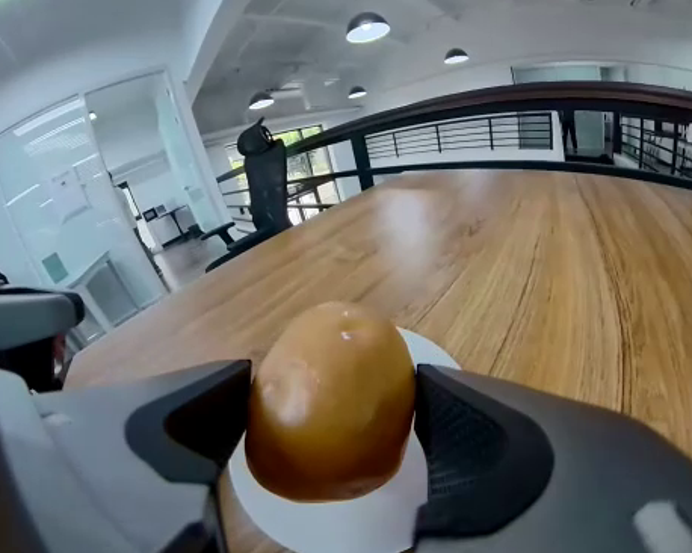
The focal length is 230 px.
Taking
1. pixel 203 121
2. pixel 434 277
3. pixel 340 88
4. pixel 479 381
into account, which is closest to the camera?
pixel 479 381

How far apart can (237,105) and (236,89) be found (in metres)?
0.367

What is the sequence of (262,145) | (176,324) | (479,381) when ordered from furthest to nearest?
(262,145)
(176,324)
(479,381)

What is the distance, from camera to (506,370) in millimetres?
135

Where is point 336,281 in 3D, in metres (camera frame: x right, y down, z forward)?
(-0.012, 0.007, 0.273)

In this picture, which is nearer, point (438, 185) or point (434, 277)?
point (434, 277)

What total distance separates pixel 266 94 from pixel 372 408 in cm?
545.8

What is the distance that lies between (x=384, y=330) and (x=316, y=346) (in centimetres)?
2.6

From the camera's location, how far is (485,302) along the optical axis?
0.189 metres

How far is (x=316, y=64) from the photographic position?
14.023ft

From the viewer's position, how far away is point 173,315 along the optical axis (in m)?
0.292

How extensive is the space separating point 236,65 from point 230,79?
40.6 centimetres

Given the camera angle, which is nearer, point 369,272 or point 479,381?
point 479,381

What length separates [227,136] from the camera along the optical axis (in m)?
4.099

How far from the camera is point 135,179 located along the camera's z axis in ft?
10.342

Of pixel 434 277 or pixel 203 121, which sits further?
pixel 203 121

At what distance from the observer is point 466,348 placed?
159 mm

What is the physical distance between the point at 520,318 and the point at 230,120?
581.6 cm

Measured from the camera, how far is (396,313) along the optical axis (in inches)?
8.18

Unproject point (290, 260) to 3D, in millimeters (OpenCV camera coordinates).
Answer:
(-87, -24, 351)

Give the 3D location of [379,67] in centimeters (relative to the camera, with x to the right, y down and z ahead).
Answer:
(98.1, -546.5, 456.0)

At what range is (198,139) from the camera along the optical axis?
1948mm

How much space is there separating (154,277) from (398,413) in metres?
2.820
